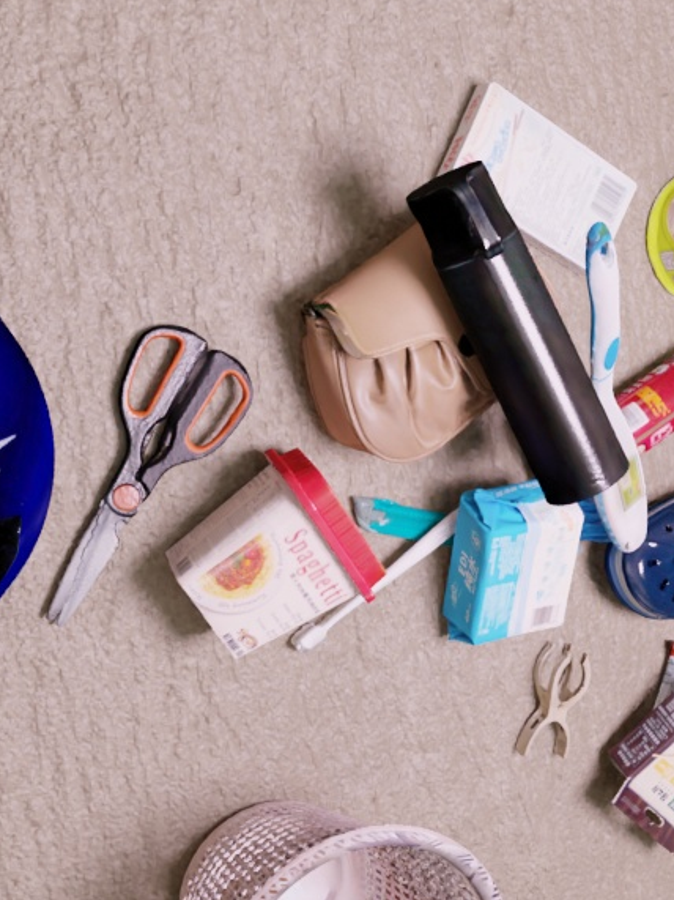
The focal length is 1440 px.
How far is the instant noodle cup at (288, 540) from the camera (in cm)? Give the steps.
Edges: (195, 608), (342, 502)
Actual size across the view ≈ 13.0 cm
Size in pixels = √((342 − 195)² + (608 − 502)²) = 181 px
Distance = focal length × actual size ÷ size in pixels = 1440 × 13.0 ÷ 181 = 103.4 cm
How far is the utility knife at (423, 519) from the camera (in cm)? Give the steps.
Edges: (355, 516), (601, 527)
Actual size across the view ≈ 19.9 cm
Size in pixels = √((601 − 355)² + (527 − 516)²) = 246 px
Distance = focal length × actual size ÷ size in pixels = 1440 × 19.9 ÷ 246 = 116.5 cm
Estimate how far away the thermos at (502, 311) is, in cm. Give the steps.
Edges: (439, 174), (594, 496)
Actual size across the view ≈ 25.0 cm
Size in pixels = √((594 − 439)² + (496 − 174)²) = 357 px
Distance = focal length × actual size ÷ size in pixels = 1440 × 25.0 ÷ 357 = 100.8 cm
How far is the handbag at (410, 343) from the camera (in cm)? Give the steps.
Edges: (346, 274), (426, 457)
Actual size across the view ≈ 14.9 cm
Size in pixels = √((426 − 346)² + (457 − 274)²) = 200 px
Distance = focal length × actual size ÷ size in pixels = 1440 × 14.9 ÷ 200 = 107.3 cm
